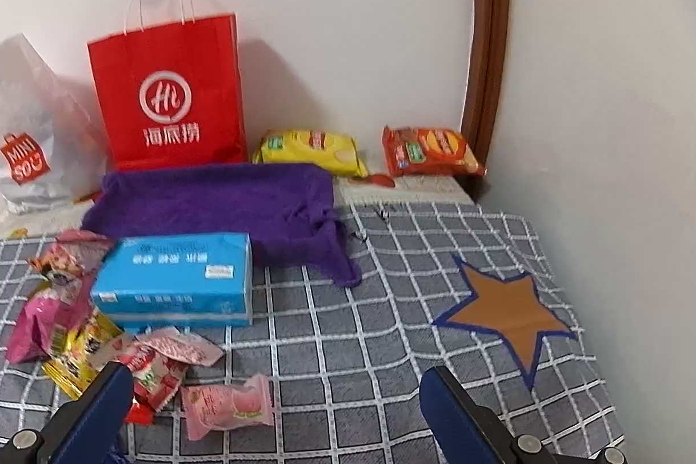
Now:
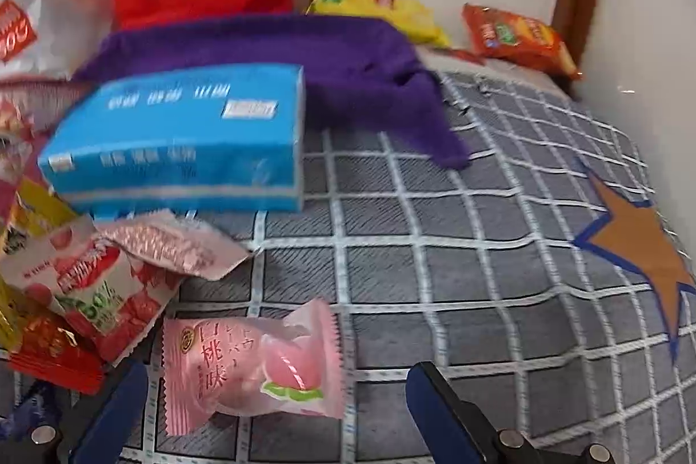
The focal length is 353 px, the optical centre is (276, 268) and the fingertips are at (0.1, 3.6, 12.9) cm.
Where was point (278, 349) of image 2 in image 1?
[240, 396]
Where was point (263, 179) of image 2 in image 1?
[228, 310]
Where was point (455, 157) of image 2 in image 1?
[349, 280]
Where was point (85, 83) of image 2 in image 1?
[112, 239]
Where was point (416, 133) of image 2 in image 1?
[325, 266]
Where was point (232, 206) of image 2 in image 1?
[210, 324]
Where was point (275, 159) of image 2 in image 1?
[235, 300]
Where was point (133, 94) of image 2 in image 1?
[148, 254]
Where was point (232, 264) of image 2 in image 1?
[215, 358]
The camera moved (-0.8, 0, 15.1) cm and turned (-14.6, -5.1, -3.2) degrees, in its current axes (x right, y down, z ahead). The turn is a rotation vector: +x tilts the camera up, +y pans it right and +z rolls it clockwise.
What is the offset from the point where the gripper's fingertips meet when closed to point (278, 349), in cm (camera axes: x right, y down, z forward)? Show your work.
Match in image 1: (240, 396)
Lens distortion: too large to triangulate
Depth by eye ≈ 12.6 cm
Right of the camera = (x - centre x) × depth / focal length = (278 - 276) × 12.6 / 353 = 0.1 cm
Down from the camera = (y - centre y) × depth / focal length = (349 - 268) × 12.6 / 353 = 2.9 cm
From the fingertips = (right, down, depth) - fingertips = (0.1, 2.9, 12.6) - (0.1, 3.6, 12.9) = (0.0, -0.7, -0.3) cm
If I closed now, would that point be between the fingertips? yes
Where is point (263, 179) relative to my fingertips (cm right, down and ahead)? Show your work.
Match in image 1: (228, 310)
Lens distortion: too large to triangulate
Depth by eye ≈ 17.6 cm
Right of the camera = (x - centre x) × depth / focal length = (263 - 276) × 17.6 / 353 = -0.6 cm
Down from the camera = (y - centre y) × depth / focal length = (179 - 268) × 17.6 / 353 = -4.4 cm
From the fingertips = (right, down, depth) - fingertips = (-0.6, -4.4, 17.6) - (0.1, 3.6, 12.9) = (-0.7, -8.0, 4.7) cm
If I closed now, would that point be between the fingertips? no
